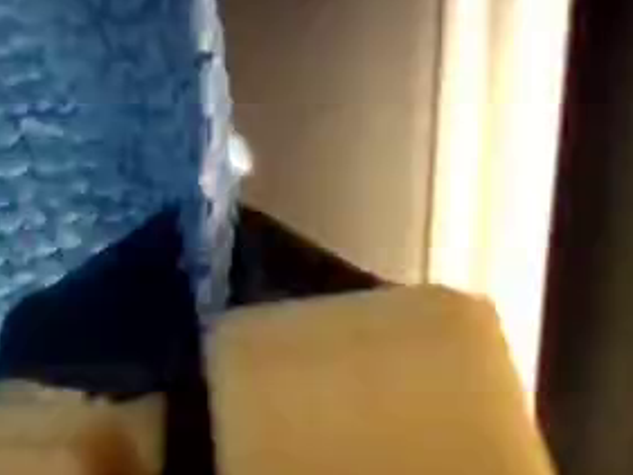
### Compute the depth of point (557,383) in camera coordinates. Answer in a sentence.
Looking through the camera, point (557,383) is about 39.8 cm away.

### Are the camera and point (573,383) less than 80 cm apart? Yes or no?
yes

### How far from point (557,383) is point (607,30)? Answer in a sentence.
A string stretched from point (607,30) to point (557,383) would measure 12.0 cm.

### Determine the distance from point (573,383) to point (595,359). Tell me briefly.
Straight-line distance, point (573,383) to point (595,359): 1.2 cm.

### Estimate the camera's range to point (595,359). Answer in a sentence.
Seen from the camera, point (595,359) lies at a depth of 39.0 cm.

